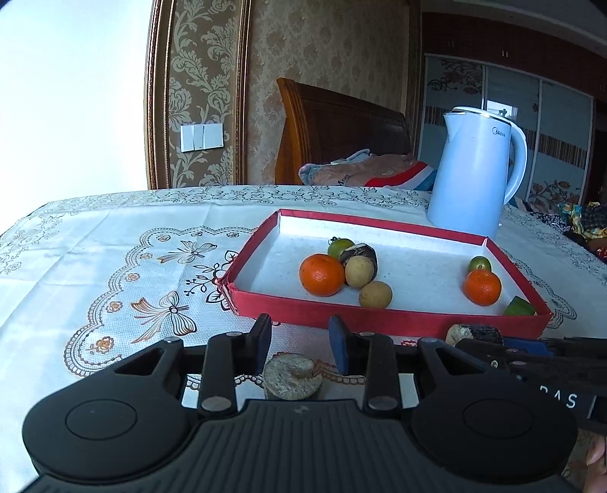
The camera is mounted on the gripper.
How much distance separates the camera from the pale-topped sugarcane stub located at (292,376)? Answer: 14.0 centimeters
What distance separates the tablecloth located at (114,247) from the camera? Answer: 33.6 centimeters
please estimate depth for point (155,283) Answer: 27.3 centimeters
Between point (201,264) and point (503,62), which is nearer the lens? Answer: point (201,264)
Find the depth of point (387,186). Answer: 117.3 centimeters
Any idea how far point (154,314) is from the pale-topped sugarcane stub located at (292,376)? Answer: 15.6 centimeters
Relative to the camera, is point (374,260) nearer than point (70,237)? Answer: yes
